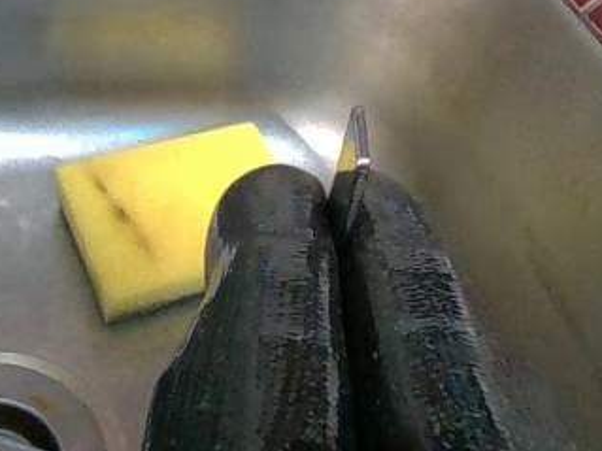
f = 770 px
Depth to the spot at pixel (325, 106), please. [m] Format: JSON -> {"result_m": 0.356}
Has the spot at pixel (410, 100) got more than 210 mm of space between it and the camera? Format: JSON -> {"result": true}
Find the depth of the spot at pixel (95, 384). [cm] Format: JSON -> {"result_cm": 28.9}
